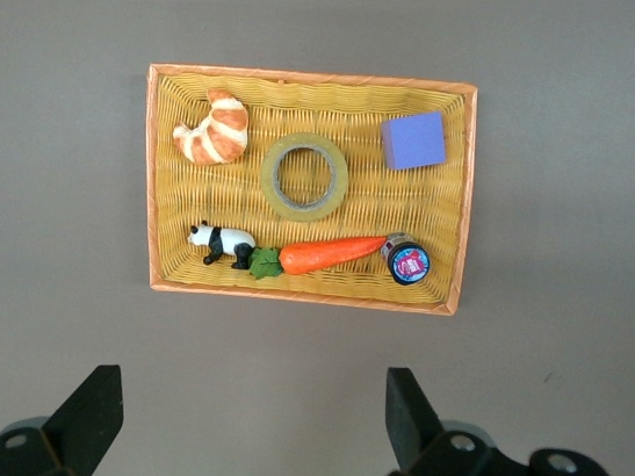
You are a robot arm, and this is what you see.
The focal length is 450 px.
Prompt: The basket at (x=421, y=202), the tape at (x=316, y=210): which is bigger in real life?
Response: basket

Prompt: left or right: which way does the toy panda at (x=223, y=242) go to reach the basket at (x=421, y=202)?
Response: right

Prompt: As the frame is displayed, does the toy panda at (x=223, y=242) sit down or up from the croissant at (x=217, y=141)?
Response: down

Prompt: which way would the croissant at (x=217, y=141) have to go, left or right, to be in the middle of the frame horizontally?
Response: right

Prompt: To bring the tape at (x=316, y=210) to the croissant at (x=217, y=141), is the motion to the right or to the left in the image?
Response: left

